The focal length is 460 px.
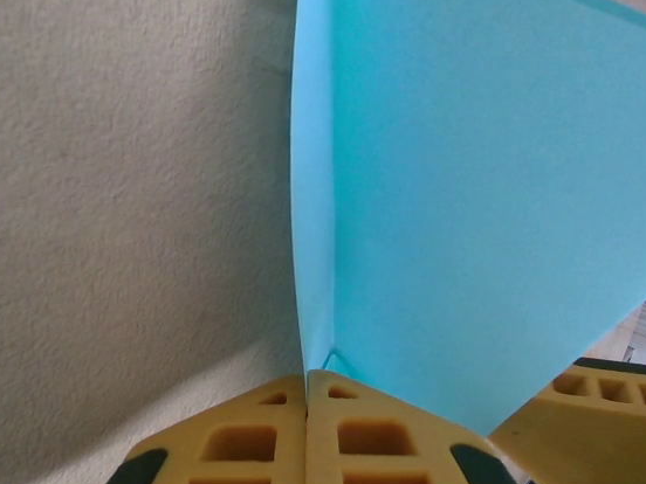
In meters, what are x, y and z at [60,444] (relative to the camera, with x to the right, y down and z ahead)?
(-0.047, 0.036, 0.079)

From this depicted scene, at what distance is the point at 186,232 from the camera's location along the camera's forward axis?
0.274 ft

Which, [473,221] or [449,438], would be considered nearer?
[449,438]

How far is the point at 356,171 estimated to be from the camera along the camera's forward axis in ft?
0.333

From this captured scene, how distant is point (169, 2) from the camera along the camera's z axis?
2.67 inches

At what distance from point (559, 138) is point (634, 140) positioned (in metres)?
0.013

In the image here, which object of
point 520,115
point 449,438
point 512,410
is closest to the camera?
point 449,438

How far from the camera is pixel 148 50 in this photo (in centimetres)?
6.8

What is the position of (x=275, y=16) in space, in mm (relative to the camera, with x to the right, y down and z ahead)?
(-9, -41, 82)

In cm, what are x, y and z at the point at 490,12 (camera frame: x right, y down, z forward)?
(3.2, -4.3, 8.6)

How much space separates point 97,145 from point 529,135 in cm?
8.1

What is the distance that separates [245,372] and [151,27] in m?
0.076

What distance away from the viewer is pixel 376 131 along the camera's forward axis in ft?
0.319

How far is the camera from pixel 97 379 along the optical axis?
0.264 feet

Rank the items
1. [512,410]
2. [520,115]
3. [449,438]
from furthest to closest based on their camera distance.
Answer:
[512,410] > [520,115] > [449,438]

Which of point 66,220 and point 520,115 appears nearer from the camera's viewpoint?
point 66,220

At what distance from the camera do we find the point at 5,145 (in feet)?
0.193

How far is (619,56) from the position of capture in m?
0.086

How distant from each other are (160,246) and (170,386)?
0.032 m

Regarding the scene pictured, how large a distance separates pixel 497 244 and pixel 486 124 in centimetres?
2.7

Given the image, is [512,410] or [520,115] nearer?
[520,115]

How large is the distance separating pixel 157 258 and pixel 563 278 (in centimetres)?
8.6

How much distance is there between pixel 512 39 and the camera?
87 mm
